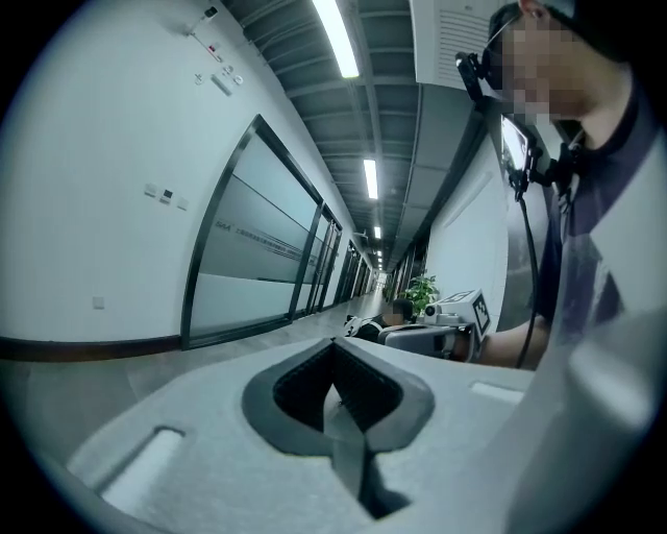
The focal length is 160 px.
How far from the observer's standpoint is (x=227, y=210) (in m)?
1.404

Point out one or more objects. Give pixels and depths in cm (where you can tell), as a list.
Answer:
- glass partition (261,261)
- potted plant (423,294): 235.2 cm

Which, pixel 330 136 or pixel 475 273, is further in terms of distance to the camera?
pixel 330 136

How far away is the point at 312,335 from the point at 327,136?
135.20 inches

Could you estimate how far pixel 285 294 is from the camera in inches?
106.95

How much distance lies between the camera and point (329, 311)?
460.0cm

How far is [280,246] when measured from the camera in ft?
7.714

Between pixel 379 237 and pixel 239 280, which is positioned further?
pixel 379 237

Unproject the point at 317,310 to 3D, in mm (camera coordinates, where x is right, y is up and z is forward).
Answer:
(-423, -1261, 4138)

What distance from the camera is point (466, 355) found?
0.158 m

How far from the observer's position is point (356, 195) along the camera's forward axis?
3.767 metres

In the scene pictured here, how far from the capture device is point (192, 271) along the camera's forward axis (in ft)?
3.767

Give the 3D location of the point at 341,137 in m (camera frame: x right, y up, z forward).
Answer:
(0.134, 2.050, 2.146)

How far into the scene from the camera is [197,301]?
125.9 centimetres

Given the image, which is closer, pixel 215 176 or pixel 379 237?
pixel 215 176

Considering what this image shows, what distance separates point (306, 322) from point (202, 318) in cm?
216.9

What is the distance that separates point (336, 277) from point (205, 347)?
3.661 m

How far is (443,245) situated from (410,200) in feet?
3.651
